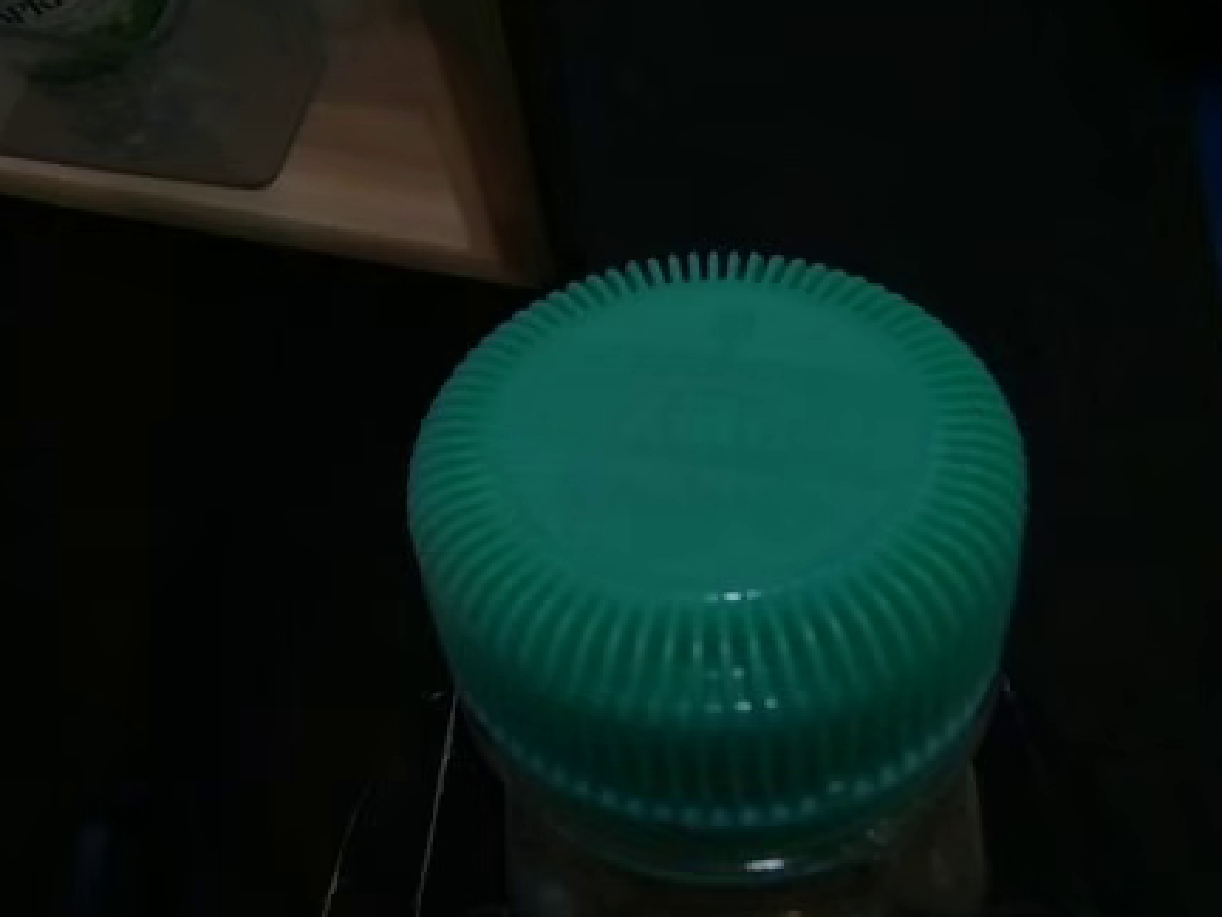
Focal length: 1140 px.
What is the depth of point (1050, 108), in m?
0.67
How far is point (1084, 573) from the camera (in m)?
0.60
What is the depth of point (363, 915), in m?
0.07
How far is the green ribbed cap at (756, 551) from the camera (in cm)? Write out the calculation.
Real span ≈ 3.5 cm
Edges: (413, 531), (1018, 567)
Span in the image = √((1018 - 413)² + (567 - 531)²) = 606 px
Depth = focal length · real span / span in the image = 1140 · 3.5 / 606 = 6.6 cm
